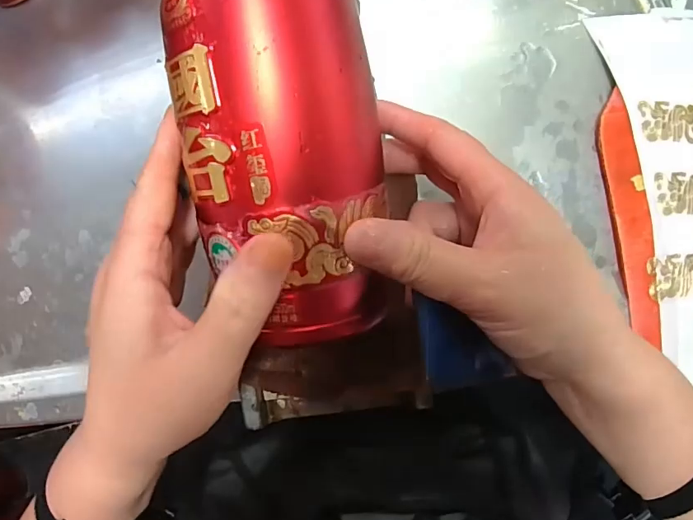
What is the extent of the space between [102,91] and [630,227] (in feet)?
1.184

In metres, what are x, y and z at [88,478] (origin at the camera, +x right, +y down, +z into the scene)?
(-0.112, 0.095, 0.187)

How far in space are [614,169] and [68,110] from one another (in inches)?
14.56

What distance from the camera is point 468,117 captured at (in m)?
0.302

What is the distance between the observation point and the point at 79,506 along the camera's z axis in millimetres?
191

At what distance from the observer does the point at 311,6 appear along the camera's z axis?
187 millimetres

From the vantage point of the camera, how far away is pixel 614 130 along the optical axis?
0.946 ft

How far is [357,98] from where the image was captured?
0.654 feet

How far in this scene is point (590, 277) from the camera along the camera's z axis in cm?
18.6

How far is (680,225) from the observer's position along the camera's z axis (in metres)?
0.284

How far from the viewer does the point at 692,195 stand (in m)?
0.284

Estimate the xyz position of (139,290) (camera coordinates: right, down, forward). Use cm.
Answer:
(-7.6, 1.1, 17.7)

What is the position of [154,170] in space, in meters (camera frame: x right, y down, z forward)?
(-0.078, -0.038, 0.198)

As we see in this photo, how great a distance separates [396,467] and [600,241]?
195 millimetres

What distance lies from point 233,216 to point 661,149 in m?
0.277

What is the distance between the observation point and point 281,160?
20.0cm
